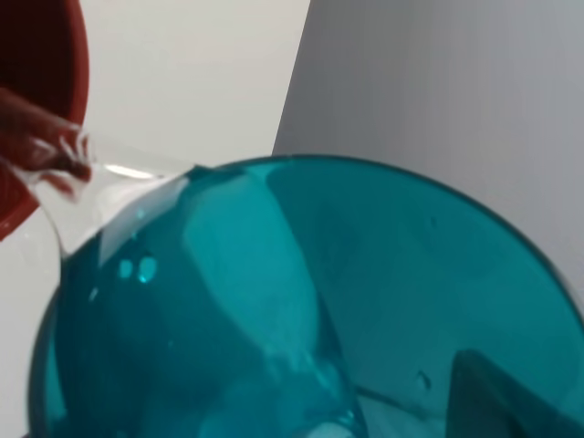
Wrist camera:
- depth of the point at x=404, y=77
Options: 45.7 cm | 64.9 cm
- 45.7 cm
